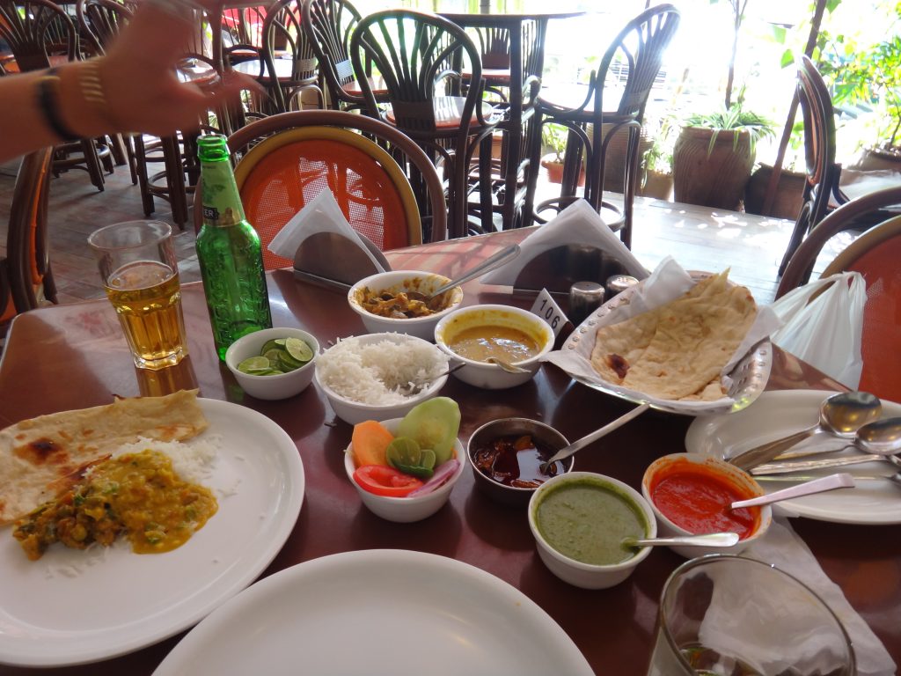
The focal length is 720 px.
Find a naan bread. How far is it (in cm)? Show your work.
Position in the image: (677, 342)
Endpoints: (602, 377), (755, 306)
Size in pixels = √((755 − 602)² + (377 − 306)²) = 169 px
Physical size ≈ 17.8 cm
Depth = focal length × physical size ÷ size in pixels = 720 × 17.8 ÷ 169 = 75.8 cm
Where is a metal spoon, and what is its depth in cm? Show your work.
Position in the image: (831, 421)
Endpoints: (734, 464), (877, 400)
Size in pixels = √((877 − 734)² + (464 − 400)²) = 157 px
Physical size ≈ 14.1 cm
Depth = focal length × physical size ÷ size in pixels = 720 × 14.1 ÷ 157 = 64.7 cm
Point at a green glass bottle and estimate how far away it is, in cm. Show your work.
Position in the image: (229, 252)
Endpoints: (211, 135), (223, 360)
Size in pixels = √((223 − 211)² + (360 − 135)²) = 225 px
Physical size ≈ 23.1 cm
Depth = focal length × physical size ÷ size in pixels = 720 × 23.1 ÷ 225 = 73.9 cm
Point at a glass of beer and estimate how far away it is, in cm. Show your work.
Position in the image: (143, 290)
Endpoints: (125, 223), (164, 367)
Size in pixels = √((164 − 125)² + (367 − 223)²) = 149 px
Physical size ≈ 15.1 cm
Depth = focal length × physical size ÷ size in pixels = 720 × 15.1 ÷ 149 = 73.0 cm
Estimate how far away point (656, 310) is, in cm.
80.5
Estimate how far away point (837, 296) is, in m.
0.84
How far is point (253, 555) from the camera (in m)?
0.54
